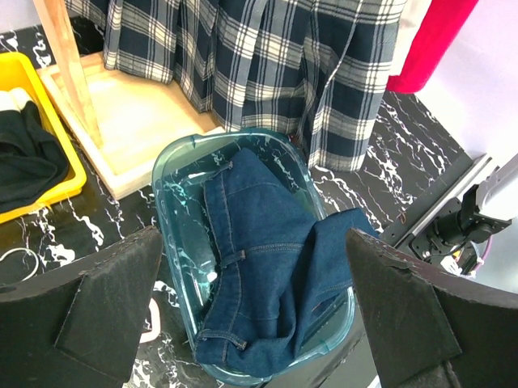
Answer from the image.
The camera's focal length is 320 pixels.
the denim distance (gripper tips) - 28.4 centimeters
